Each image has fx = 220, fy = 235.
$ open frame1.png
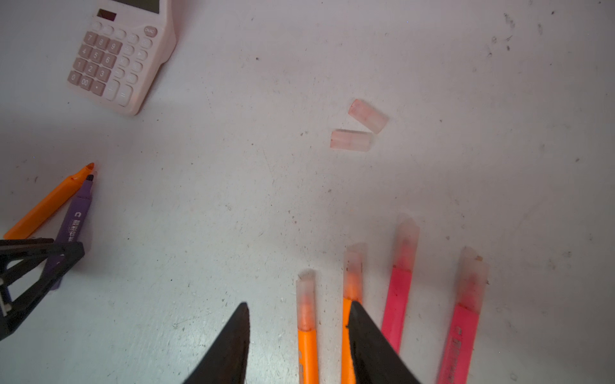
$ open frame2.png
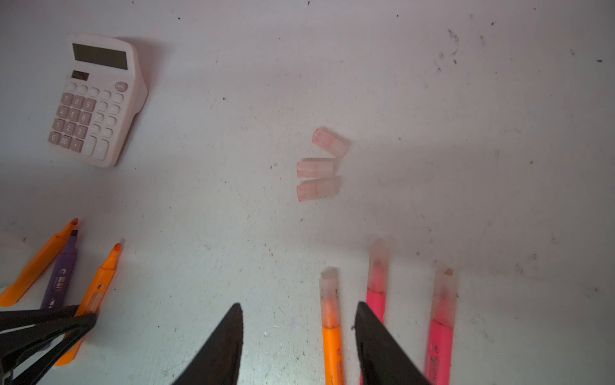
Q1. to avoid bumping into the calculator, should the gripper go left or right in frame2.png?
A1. right

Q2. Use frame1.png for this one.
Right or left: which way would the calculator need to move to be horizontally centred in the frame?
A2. right

